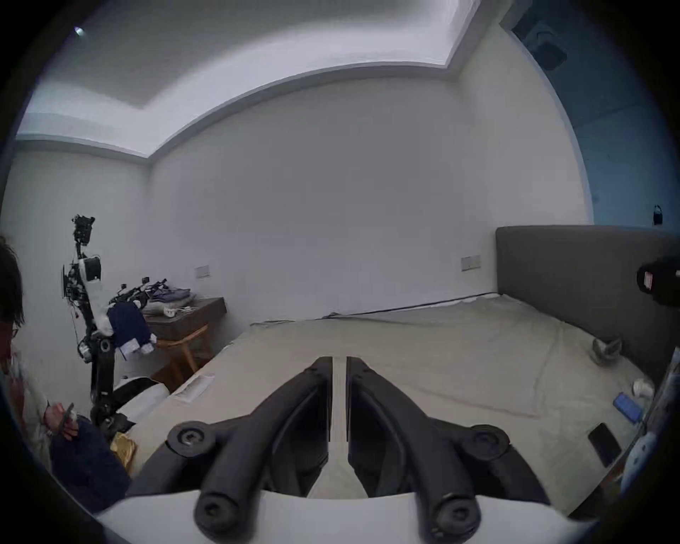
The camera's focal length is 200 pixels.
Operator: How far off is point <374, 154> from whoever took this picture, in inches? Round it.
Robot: Roughly 49 inches from the viewpoint.
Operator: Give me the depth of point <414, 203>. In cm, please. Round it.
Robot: That's 128 centimeters.
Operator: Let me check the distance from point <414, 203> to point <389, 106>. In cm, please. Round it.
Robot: Just about 81 centimeters.
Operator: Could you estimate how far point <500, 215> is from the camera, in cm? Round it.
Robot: I'd estimate 121 centimeters.
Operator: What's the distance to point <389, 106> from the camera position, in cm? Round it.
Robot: Close to 116 centimeters.
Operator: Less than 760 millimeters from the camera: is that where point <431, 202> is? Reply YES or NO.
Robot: NO.
